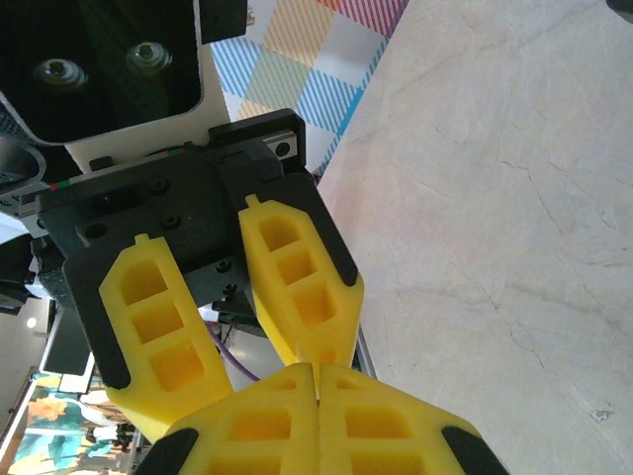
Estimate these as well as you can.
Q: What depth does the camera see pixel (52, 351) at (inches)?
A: It's 34.7 inches away.
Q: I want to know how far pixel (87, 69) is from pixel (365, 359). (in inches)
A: That's roughly 15.3 inches.
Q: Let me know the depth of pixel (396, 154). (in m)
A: Roughly 0.462 meters from the viewpoint.
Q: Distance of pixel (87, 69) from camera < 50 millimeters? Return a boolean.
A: False
